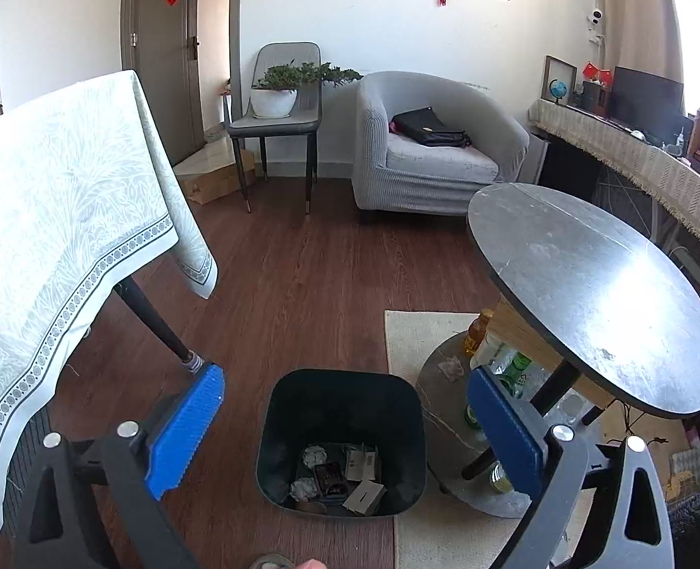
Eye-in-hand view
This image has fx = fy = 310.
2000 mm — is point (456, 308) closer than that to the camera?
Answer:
yep
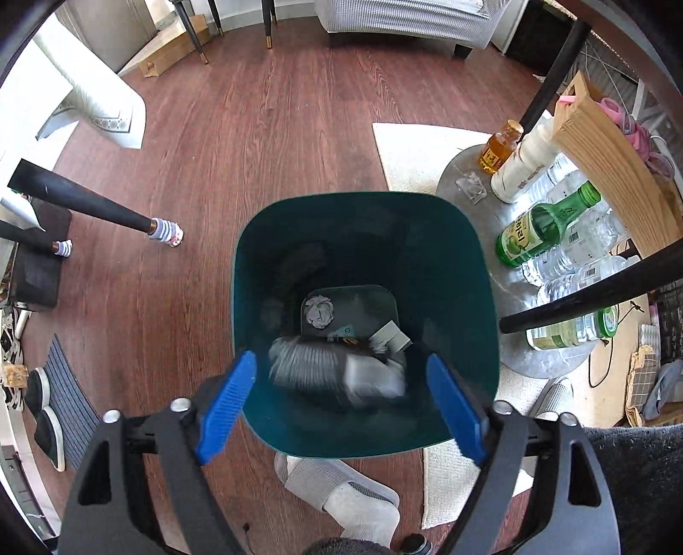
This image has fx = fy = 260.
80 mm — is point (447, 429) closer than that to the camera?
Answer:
nope
